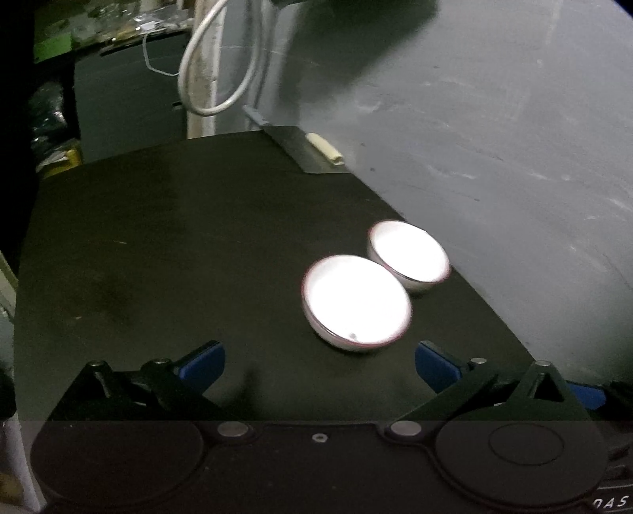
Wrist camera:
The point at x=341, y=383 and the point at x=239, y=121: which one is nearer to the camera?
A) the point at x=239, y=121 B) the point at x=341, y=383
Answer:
B
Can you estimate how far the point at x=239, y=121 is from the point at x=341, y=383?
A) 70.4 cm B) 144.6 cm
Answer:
A
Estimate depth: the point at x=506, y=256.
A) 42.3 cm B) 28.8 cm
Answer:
B
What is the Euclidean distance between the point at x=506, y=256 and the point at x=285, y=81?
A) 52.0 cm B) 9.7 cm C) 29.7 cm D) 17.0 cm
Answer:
A
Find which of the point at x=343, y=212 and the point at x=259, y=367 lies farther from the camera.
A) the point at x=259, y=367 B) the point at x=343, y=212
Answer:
B
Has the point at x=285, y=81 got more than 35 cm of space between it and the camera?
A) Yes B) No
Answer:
A
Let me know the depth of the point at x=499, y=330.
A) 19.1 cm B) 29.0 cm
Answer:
B
